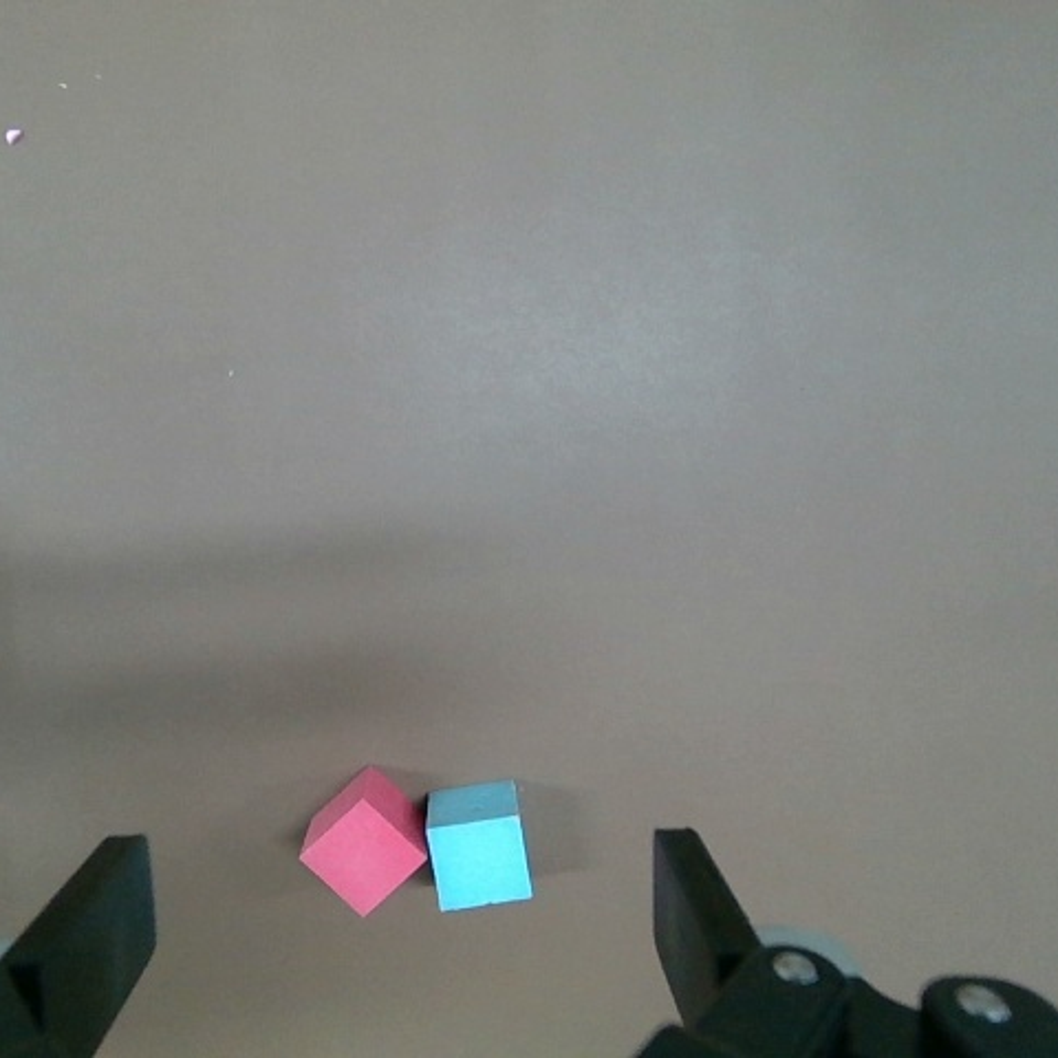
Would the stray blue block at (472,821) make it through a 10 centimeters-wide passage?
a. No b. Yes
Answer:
b. Yes
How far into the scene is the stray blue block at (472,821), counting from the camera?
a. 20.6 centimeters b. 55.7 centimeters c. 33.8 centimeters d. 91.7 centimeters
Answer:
b. 55.7 centimeters
